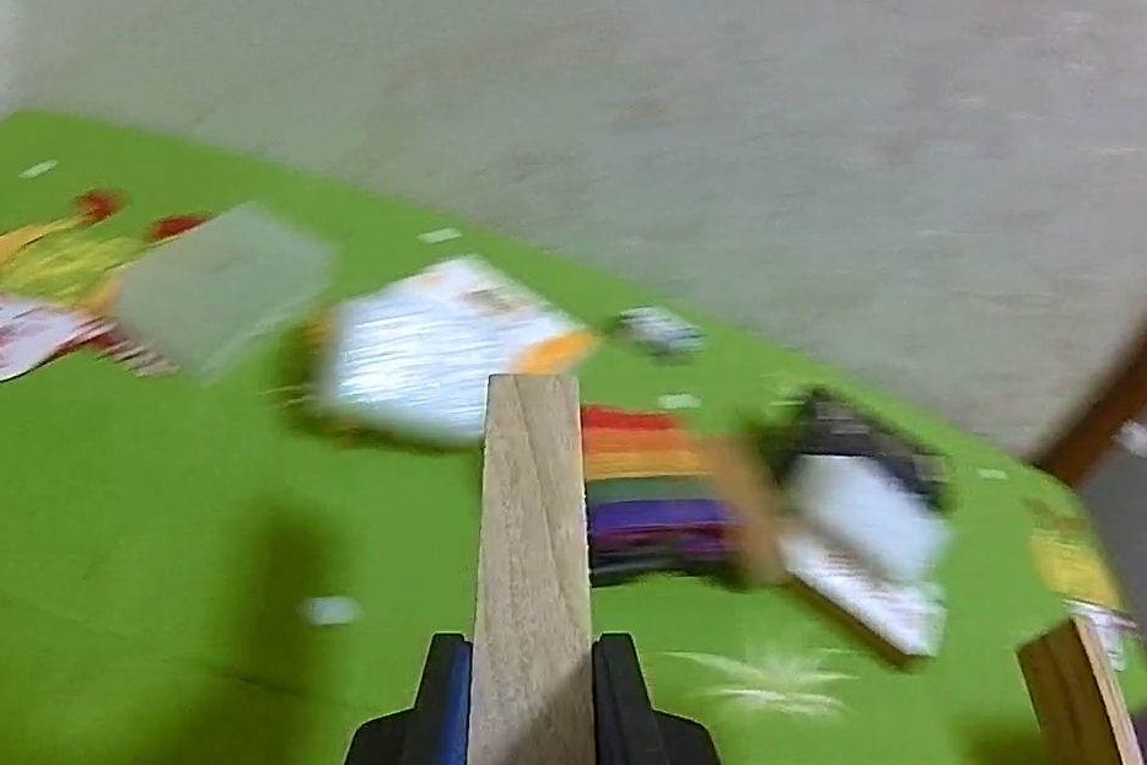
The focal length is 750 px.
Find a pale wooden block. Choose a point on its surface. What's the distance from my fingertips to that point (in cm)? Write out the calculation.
Where the fingertips would meet: pixel (527, 650), depth: about 13.1 cm
Pale wooden block: pixel (531, 547), depth: about 12.8 cm
Ahead = object depth - fingertip depth = 12.8 - 13.1 = -0.3 cm
Right of the fingertips: about 0.1 cm
Down from the fingertips: about -1.9 cm
Straight-line distance = sqrt(ahead^2 + right^2 + down^2) = sqrt((-0.3)^2 + 0.1^2 + (-1.9)^2) = 1.9 cm
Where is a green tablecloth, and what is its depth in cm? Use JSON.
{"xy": [47, 596], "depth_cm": 18.0}
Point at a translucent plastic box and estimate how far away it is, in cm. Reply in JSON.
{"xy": [225, 283], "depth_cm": 25.8}
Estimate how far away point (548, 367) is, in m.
0.29
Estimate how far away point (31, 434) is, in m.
0.21
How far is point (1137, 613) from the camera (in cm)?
158.1
